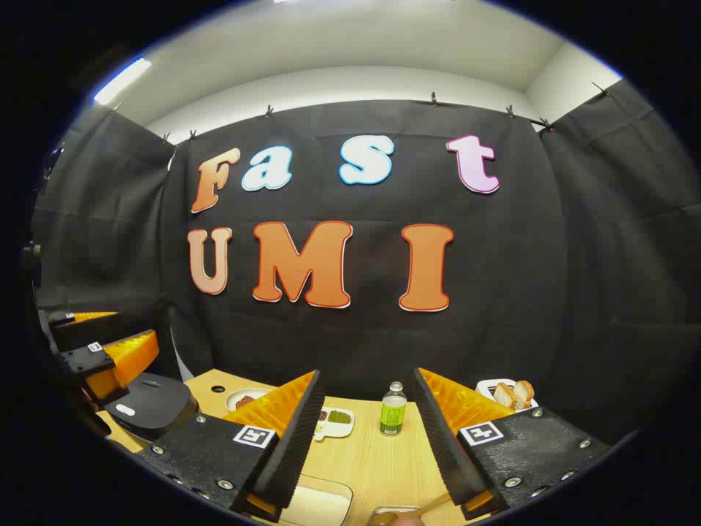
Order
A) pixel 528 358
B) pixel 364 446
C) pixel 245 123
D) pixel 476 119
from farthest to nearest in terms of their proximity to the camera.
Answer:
1. pixel 245 123
2. pixel 476 119
3. pixel 528 358
4. pixel 364 446

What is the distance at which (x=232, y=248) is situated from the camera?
0.855 metres

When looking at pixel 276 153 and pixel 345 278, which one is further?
pixel 276 153

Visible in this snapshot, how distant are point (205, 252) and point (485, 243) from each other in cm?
108.7

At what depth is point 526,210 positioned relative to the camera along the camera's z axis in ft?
2.131

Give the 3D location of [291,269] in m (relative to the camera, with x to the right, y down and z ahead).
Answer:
(-0.201, 0.023, 0.791)

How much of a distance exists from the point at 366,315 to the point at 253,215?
0.589 metres

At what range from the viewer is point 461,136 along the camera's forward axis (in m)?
0.706

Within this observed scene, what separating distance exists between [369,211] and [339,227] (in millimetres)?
112

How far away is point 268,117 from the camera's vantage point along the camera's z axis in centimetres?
87.5

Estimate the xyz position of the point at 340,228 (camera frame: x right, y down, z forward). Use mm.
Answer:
(-33, -128, 764)

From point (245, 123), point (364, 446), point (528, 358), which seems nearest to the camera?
point (364, 446)

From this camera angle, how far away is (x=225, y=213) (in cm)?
87.5

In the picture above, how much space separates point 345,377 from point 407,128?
105.6 centimetres

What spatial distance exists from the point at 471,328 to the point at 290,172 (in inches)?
35.02

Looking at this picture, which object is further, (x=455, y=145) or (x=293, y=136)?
(x=293, y=136)

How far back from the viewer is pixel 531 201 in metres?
0.647

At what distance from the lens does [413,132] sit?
0.740 meters

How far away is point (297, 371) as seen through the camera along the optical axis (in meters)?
0.772

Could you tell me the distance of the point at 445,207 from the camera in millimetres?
704

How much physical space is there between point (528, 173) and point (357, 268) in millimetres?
778

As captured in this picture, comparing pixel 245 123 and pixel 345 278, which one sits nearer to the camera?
pixel 345 278

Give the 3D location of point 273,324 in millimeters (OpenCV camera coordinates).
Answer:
(-281, 251, 800)
